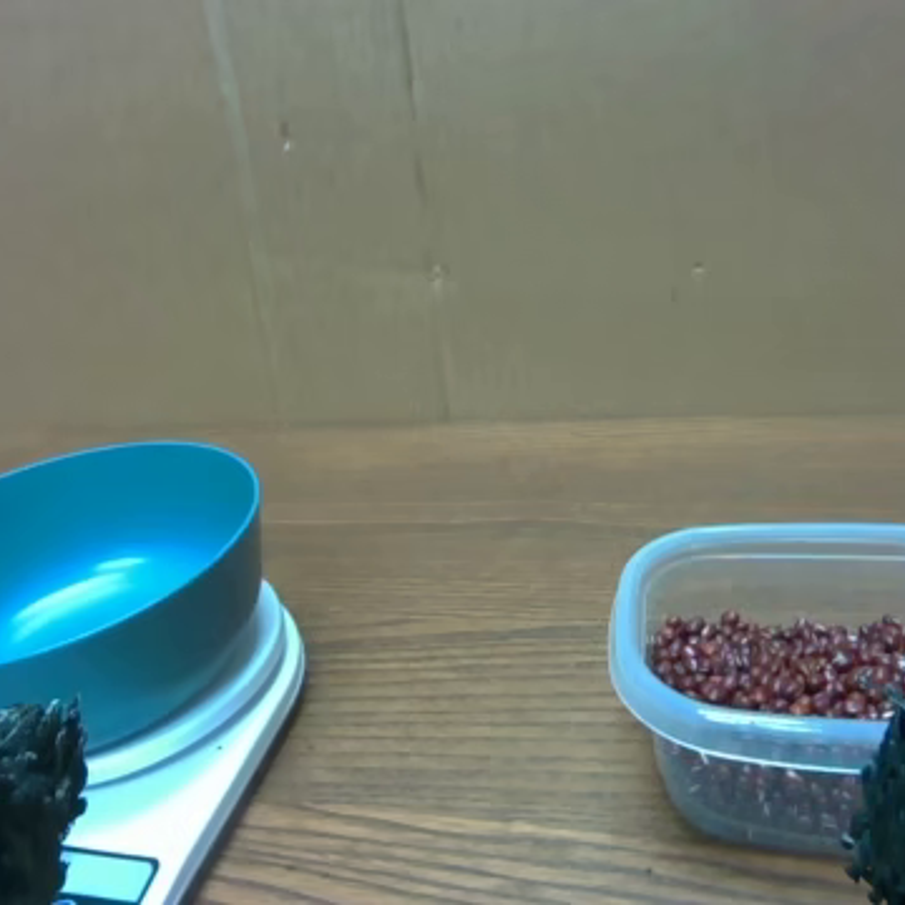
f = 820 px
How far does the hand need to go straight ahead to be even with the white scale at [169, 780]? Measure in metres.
0.157 metres
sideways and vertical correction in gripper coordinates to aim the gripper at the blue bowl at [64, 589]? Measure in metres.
Left by 0.207 metres; down by 0.156 metres
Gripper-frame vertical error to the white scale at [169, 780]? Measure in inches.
Down by 6.8 inches
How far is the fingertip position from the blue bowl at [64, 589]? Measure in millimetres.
365 millimetres
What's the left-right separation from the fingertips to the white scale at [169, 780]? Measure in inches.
Left by 4.8 inches
